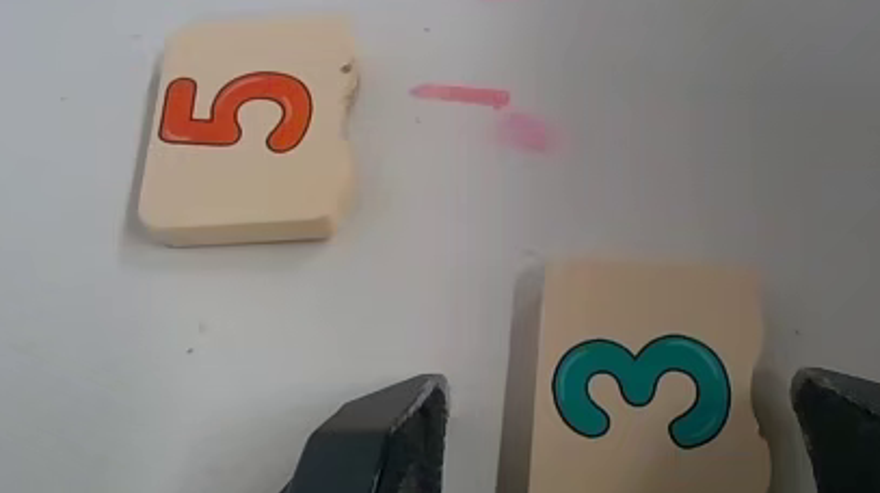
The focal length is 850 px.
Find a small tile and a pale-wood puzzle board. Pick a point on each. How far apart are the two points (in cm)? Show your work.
Small tile: at (249, 156), depth ~ 11.5 cm
Pale-wood puzzle board: at (647, 448), depth ~ 9.9 cm
Gap in the image plane ~ 6.4 cm
Depth gap = 11.5 - 9.9 = 1.6 cm
Straight-line distance = sqrt(gap in the image plane**2 + depth gap**2) = sqrt(6.4**2 + 1.6**2) = 6.6 cm
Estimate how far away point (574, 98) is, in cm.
12.5
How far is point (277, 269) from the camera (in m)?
0.110
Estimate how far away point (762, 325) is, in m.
0.109
